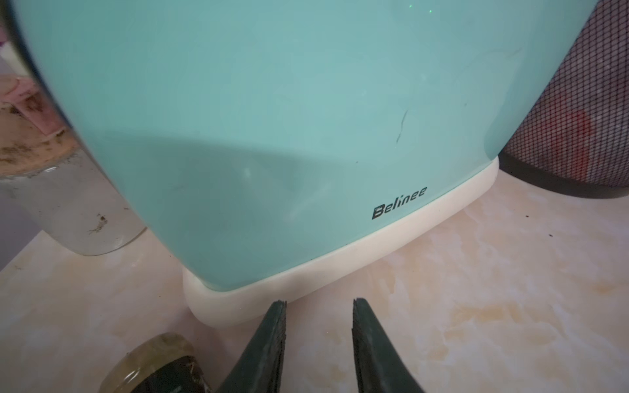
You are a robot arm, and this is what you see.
> Work out how far point (141, 211) is from the camera's viewpoint. (Unit: centimetres) Roughly is fine. Answer in JSON.
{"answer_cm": 7}
> Give an estimate of the distance between point (475, 137) and point (347, 263). (Unit: centimetres) Roughly is fine. Answer in JSON.
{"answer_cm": 11}
> How distant is point (254, 163) from point (517, 240) (centimetres)? Roughly is fine. Answer in JSON.
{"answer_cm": 23}
> Let me know the depth of point (212, 359). (Unit: centimetres) Roughly is fine. Answer in JSON.
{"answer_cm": 13}
> what is distance of point (254, 163) to the camera
(Unit: centimetres) Roughly is fine. Answer in JSON.
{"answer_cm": 7}
